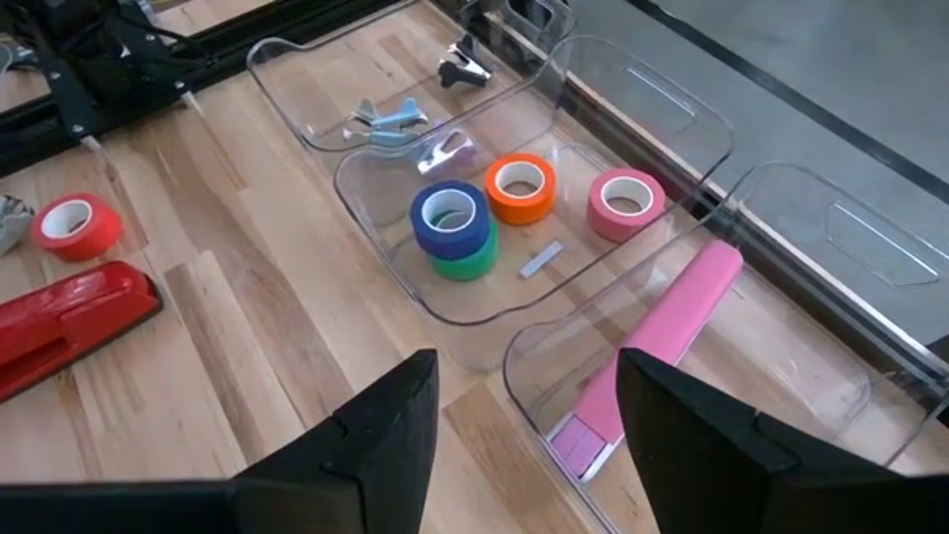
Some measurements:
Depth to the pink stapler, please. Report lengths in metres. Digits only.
0.304
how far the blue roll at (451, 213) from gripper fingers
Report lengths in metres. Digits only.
0.318
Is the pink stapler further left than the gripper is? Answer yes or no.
No.
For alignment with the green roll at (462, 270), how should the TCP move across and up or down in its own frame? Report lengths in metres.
left: 0.029 and down: 0.081
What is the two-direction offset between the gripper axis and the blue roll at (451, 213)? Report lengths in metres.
left: 0.038 and down: 0.038
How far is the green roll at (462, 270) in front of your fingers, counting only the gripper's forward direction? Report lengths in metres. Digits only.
0.295
